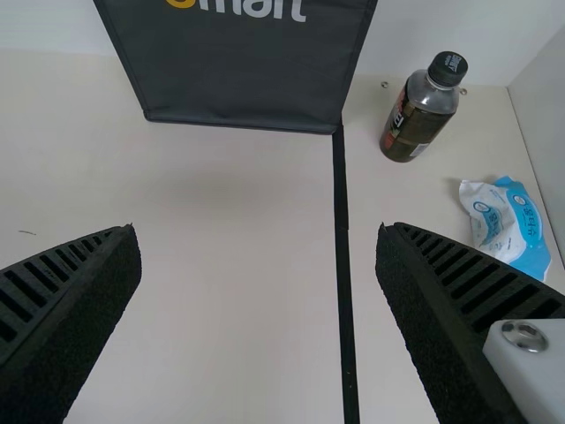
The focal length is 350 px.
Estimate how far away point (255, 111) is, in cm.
50.6
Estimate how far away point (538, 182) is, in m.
0.531
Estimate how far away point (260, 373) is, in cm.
39.1
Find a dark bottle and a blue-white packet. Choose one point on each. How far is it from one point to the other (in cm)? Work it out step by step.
Dark bottle: at (419, 110), depth ~ 42.3 cm
Blue-white packet: at (508, 221), depth ~ 42.6 cm
Offset in the image plane ~ 17.5 cm
Depth offset = 42.6 - 42.3 = 0.3 cm
Distance = sqrt(offset in the image plane**2 + depth offset**2) = sqrt(17.5**2 + 0.3**2) = 17.5 cm
